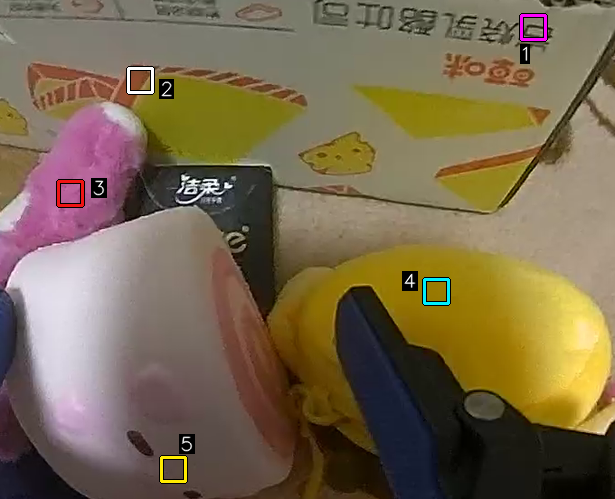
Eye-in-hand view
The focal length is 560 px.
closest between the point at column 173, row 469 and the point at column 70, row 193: The point at column 173, row 469.
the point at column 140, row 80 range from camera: 14.7 cm.
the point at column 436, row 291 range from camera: 13.6 cm.
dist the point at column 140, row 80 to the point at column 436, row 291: 9.9 cm.
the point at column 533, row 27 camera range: 10.9 cm.
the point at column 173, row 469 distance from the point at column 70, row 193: 8.1 cm.
